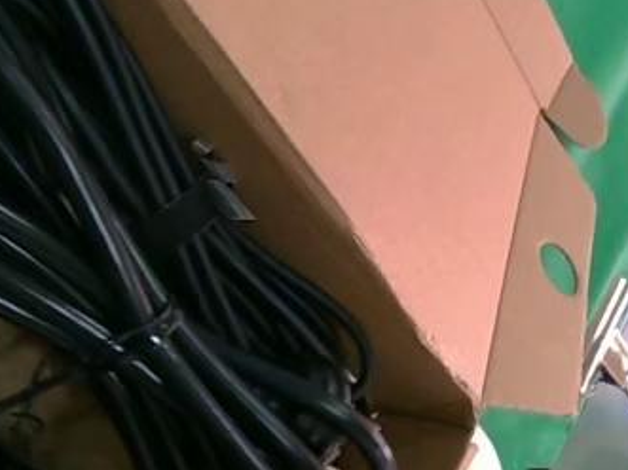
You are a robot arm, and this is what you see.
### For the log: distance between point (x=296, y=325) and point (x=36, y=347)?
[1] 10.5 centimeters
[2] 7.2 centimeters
2

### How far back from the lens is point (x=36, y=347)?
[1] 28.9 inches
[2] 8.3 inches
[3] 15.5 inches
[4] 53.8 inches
2

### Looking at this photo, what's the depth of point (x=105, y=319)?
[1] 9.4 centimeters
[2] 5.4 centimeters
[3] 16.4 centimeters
3

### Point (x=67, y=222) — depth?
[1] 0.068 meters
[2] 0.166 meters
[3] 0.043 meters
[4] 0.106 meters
2

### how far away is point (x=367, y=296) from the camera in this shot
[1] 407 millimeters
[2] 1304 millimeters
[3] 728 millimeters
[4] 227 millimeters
4

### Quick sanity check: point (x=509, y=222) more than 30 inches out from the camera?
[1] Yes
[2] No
2

